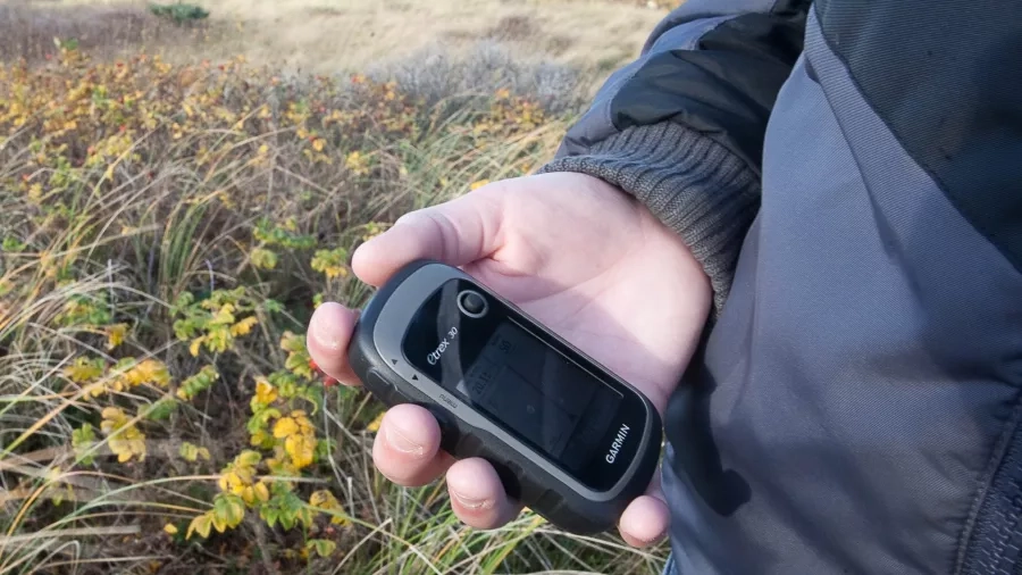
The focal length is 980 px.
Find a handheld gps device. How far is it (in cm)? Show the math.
Position in the image: (510, 394)
Endpoints: (374, 297), (642, 492)
Apparent size = sqrt((642 - 374)**2 + (492 - 297)**2) = 331 px
Real size ~ 9.9 cm
Depth = focal length * real size / apparent size = 980 * 9.9 / 331 = 29.3 cm
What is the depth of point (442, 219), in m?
0.30
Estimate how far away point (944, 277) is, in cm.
22.8
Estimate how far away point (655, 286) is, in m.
0.34
